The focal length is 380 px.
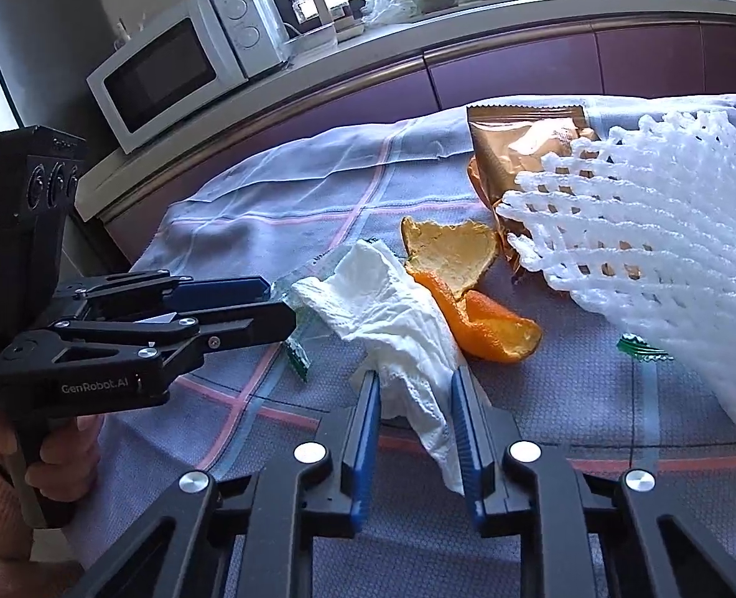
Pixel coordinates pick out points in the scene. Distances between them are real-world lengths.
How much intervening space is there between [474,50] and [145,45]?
69.8 cm

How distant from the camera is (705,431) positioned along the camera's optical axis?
0.082 meters

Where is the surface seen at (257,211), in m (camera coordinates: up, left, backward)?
(0.075, 0.098, -0.320)

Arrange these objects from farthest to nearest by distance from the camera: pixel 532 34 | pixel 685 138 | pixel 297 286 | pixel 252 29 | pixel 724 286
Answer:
pixel 252 29 → pixel 532 34 → pixel 297 286 → pixel 685 138 → pixel 724 286

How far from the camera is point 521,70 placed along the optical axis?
1.772 ft

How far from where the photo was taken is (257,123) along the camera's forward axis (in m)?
0.584

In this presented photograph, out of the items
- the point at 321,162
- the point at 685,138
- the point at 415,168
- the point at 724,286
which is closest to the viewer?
the point at 724,286

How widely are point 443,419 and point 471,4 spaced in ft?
3.725

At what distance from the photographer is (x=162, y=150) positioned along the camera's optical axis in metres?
0.589

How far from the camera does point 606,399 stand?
108mm

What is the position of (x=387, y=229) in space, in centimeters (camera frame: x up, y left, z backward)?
(4.2, -1.2, -23.0)

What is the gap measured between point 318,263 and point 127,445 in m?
0.163

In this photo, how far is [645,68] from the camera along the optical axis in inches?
20.19

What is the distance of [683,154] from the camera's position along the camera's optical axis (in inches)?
3.57

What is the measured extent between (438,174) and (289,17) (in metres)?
0.985

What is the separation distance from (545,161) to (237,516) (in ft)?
0.426

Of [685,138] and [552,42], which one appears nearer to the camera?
[685,138]

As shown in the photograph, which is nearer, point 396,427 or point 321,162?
point 396,427

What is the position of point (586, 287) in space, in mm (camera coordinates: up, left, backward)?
(3, -64, -99)

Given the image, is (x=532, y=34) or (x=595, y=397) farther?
(x=532, y=34)

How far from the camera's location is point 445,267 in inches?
6.73

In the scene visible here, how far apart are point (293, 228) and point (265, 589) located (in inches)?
10.08

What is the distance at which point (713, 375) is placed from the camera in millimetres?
74
